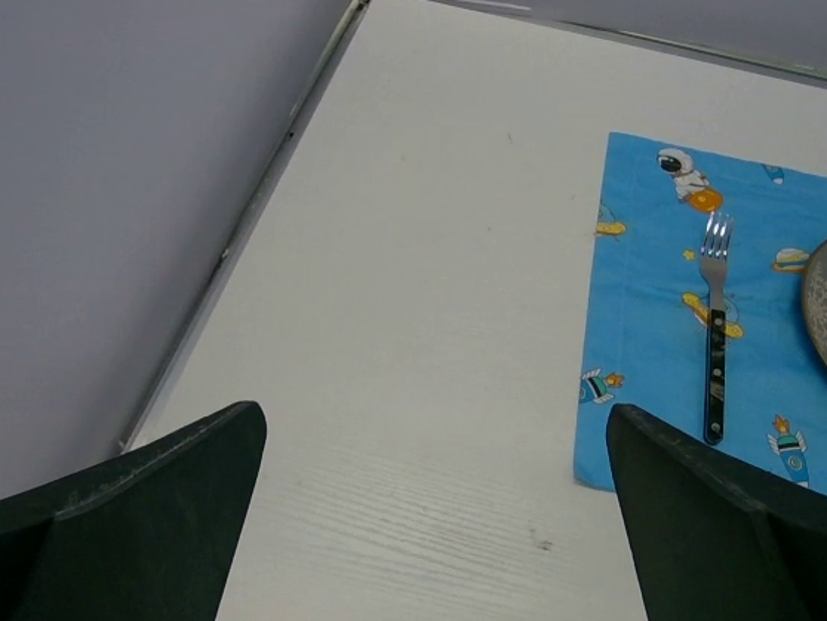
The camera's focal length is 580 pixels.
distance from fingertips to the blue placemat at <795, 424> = 39.4 centimetres
